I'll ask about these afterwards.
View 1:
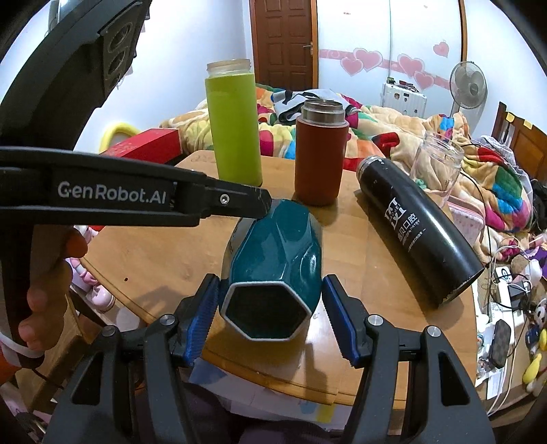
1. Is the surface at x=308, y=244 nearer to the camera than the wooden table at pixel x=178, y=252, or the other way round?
The surface at x=308, y=244.
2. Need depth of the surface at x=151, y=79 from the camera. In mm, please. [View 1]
Around 1109mm.
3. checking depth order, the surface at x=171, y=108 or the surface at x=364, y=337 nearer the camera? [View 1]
The surface at x=364, y=337.
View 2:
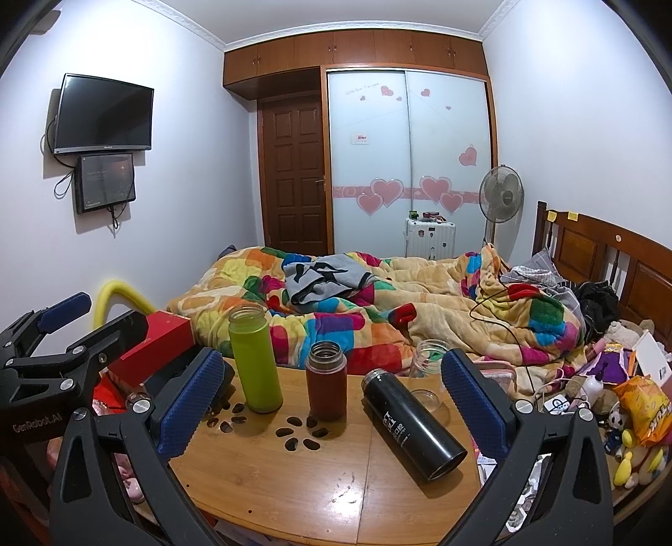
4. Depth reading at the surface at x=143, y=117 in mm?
Around 1049mm.
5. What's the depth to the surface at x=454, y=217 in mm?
Around 2111mm.
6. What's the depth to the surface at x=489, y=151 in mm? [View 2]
Around 1834mm.
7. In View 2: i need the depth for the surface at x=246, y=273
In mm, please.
Around 1173mm.
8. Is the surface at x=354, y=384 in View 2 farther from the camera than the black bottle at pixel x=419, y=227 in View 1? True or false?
True.
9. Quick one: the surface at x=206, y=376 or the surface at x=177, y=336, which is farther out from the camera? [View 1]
The surface at x=206, y=376.
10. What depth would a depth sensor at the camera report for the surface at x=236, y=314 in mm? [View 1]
Around 101mm.
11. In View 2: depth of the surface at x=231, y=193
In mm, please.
Around 2436mm.
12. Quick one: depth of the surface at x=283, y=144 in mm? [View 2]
Around 2713mm.
